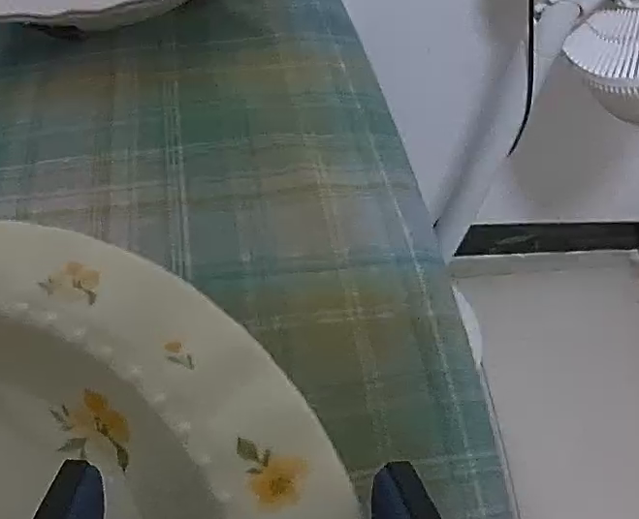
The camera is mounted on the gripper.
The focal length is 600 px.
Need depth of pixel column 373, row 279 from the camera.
190 mm
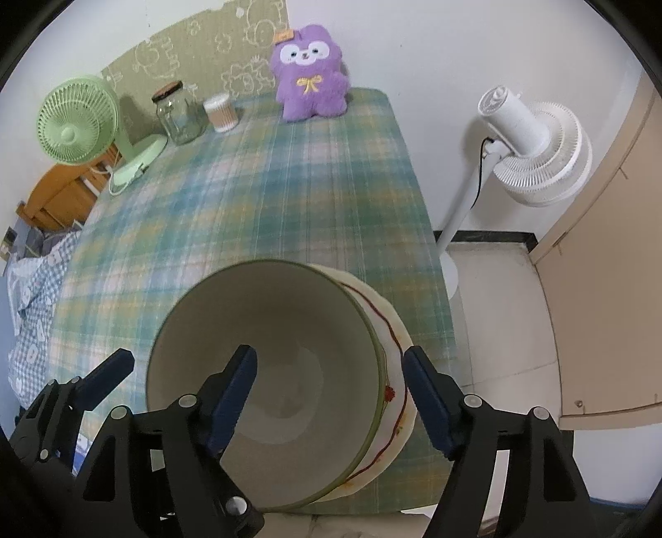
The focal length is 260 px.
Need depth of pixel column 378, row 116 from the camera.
384 mm
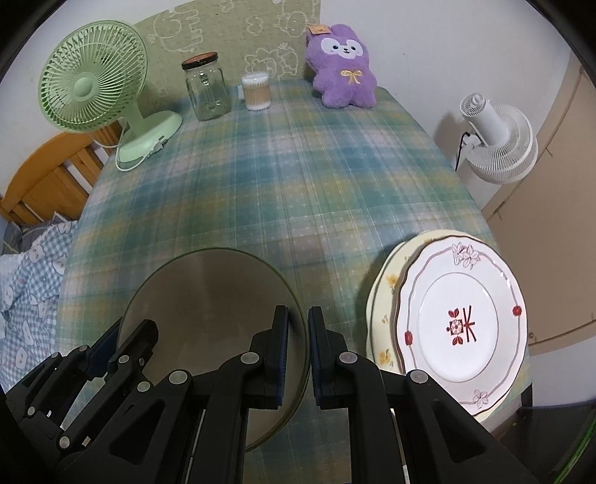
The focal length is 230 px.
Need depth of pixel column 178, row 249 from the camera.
254 mm
